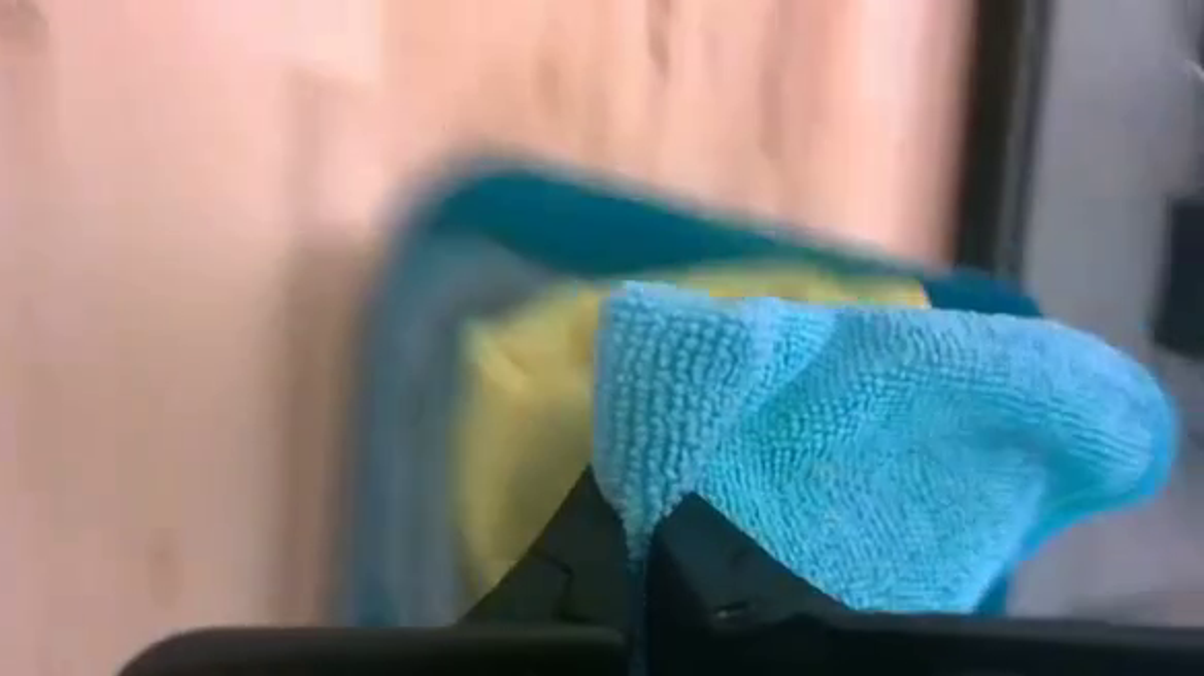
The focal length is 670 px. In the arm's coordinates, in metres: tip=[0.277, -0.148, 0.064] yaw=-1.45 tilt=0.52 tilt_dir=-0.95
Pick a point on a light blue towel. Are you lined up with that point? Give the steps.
Light blue towel: pixel (854, 454)
Going straight down, the gripper lands at: (453, 412)
Error right in the image ≈ 0.044 m
Error up in the image ≈ 0.003 m
Image right, in the arm's axes = (cos(yaw), sin(yaw)) = (cos(-1.45), sin(-1.45)) = (0.121, -0.993)
Image up, in the arm's axes = (-sin(yaw), cos(yaw)) = (0.993, 0.121)
Move = error right × image right + error up × image up = 0.044 × (0.121, -0.993) + 0.003 × (0.993, 0.121) = (0.008, -0.043) m
Target = tip + move = (0.277, -0.148) + (0.008, -0.043) = (0.285, -0.191) m
Length of the move = √(0.008² + (-0.043)²) = 0.044 m
Lined up (within 0.02 m)? 0.044 ≥ 0.02, so no
